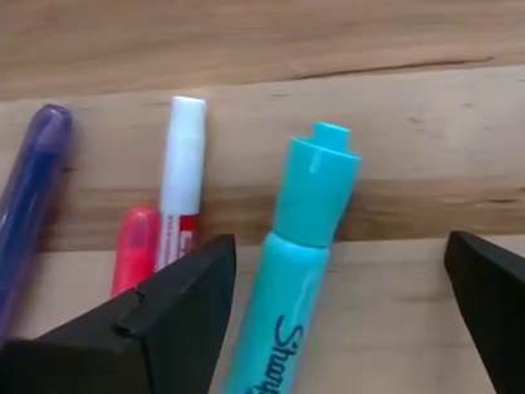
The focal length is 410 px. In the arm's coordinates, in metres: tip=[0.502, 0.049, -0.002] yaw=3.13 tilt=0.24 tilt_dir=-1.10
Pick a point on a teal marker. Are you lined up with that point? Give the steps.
Teal marker: at (299, 292)
Where the gripper would land: (347, 242)
Gap right in the image: about -0.011 m
Gap up in the image: about -0.009 m
Image right, in the arm's axes = (cos(yaw), sin(yaw)) = (cos(3.13), sin(3.13)) = (-1.000, 0.012)
Image up, in the arm's axes = (-sin(yaw), cos(yaw)) = (-0.012, -1.000)
Move = gap right * image right + gap up * image up = -0.011 * (-1.000, 0.012) + (-0.009) * (-0.012, -1.000) = (0.011, 0.009) m
New position = tip + move = (0.502, 0.049) + (0.011, 0.009) = (0.513, 0.058) m
Distance to move = sqrt(0.011^2 + 0.009^2) = 0.014 m
Lined up (within 0.02 m)? 0.014 < 0.02, so yes
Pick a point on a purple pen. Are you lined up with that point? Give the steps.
Purple pen: at (15, 221)
Where the gripper would land: (347, 242)
Gap right in the image: about -0.090 m
Gap up in the image: about 0.005 m
Image right, in the arm's axes = (cos(yaw), sin(yaw)) = (cos(3.13), sin(3.13)) = (-1.000, 0.012)
Image up, in the arm's axes = (-sin(yaw), cos(yaw)) = (-0.012, -1.000)
Move = gap right * image right + gap up * image up = -0.090 * (-1.000, 0.012) + 0.005 * (-0.012, -1.000) = (0.090, -0.006) m
New position = tip + move = (0.502, 0.049) + (0.090, -0.006) = (0.592, 0.043) m
Distance to move = sqrt(0.090^2 + (-0.006)^2) = 0.090 m
Lined up (within 0.02 m)? 0.090 >= 0.02, so no
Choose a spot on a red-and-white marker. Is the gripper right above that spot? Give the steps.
Red-and-white marker: at (177, 191)
Where the gripper would land: (347, 242)
Gap right in the image: about -0.044 m
Gap up in the image: about 0.014 m
Image right, in the arm's axes = (cos(yaw), sin(yaw)) = (cos(3.13), sin(3.13)) = (-1.000, 0.012)
Image up, in the arm's axes = (-sin(yaw), cos(yaw)) = (-0.012, -1.000)
Move = gap right * image right + gap up * image up = -0.044 * (-1.000, 0.012) + 0.014 * (-0.012, -1.000) = (0.044, -0.015) m
New position = tip + move = (0.502, 0.049) + (0.044, -0.015) = (0.546, 0.034) m
Distance to move = sqrt(0.044^2 + (-0.015)^2) = 0.046 m
Lined up (within 0.02 m)? 0.046 >= 0.02, so no
